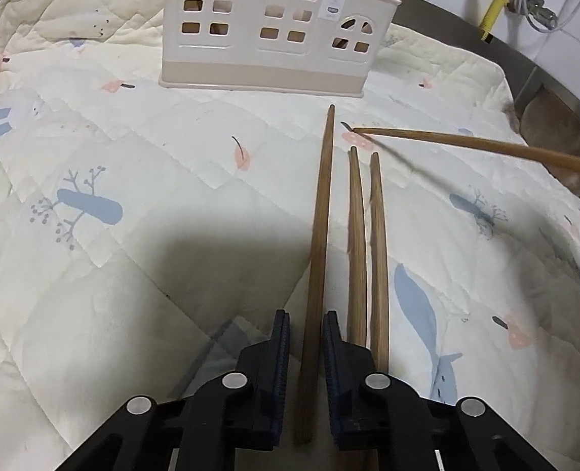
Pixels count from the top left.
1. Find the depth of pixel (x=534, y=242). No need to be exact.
20 centimetres.
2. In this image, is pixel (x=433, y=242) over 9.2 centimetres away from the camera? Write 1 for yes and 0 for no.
1
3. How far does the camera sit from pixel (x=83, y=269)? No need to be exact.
12 centimetres.
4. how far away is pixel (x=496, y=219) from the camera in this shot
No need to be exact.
21 centimetres.
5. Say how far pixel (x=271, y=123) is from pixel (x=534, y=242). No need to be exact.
23 centimetres.
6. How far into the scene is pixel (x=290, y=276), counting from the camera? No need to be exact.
14 centimetres.
